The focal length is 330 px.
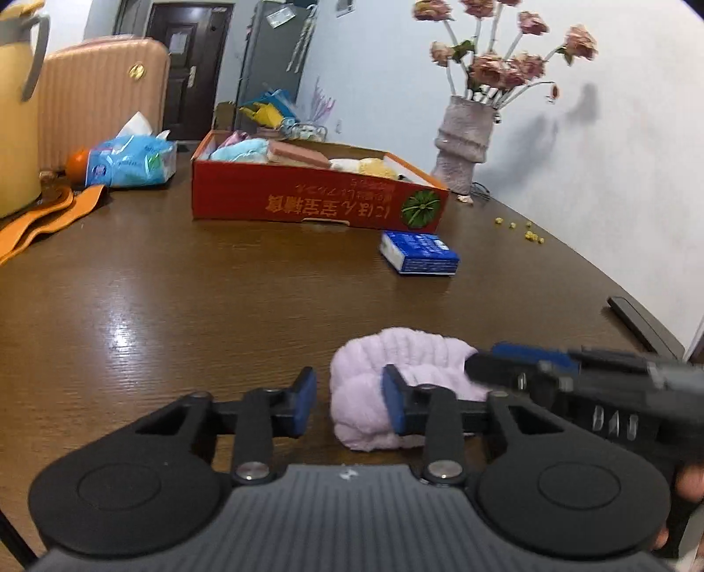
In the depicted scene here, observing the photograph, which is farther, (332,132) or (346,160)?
(332,132)

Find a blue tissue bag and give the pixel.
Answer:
(132, 160)

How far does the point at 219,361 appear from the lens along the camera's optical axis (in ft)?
0.625

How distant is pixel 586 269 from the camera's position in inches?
21.99

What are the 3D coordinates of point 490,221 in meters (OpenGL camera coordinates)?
(0.284, 0.146, -0.619)

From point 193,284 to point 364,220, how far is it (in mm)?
234

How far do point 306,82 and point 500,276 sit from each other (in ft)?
9.217

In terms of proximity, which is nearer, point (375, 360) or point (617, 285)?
point (375, 360)

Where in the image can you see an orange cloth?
(40, 220)

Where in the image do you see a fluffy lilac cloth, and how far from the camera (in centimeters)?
[373, 374], 16.3 centimeters

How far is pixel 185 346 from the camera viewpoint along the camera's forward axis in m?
0.192

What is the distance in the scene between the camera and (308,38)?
2.357 meters

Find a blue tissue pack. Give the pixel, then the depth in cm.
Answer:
(420, 252), 33.1 cm

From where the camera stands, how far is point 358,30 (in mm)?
1578

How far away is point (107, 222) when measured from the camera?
29.6 centimetres

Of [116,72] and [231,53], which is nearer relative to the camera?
[116,72]

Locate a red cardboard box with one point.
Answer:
(308, 202)

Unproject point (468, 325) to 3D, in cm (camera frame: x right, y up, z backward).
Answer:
(10.7, -2.9, -28.7)

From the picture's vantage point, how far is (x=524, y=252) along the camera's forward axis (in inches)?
20.37

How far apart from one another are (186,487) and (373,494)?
3.5cm

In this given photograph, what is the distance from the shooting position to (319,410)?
0.179 meters

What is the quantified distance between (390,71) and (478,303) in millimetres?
1517
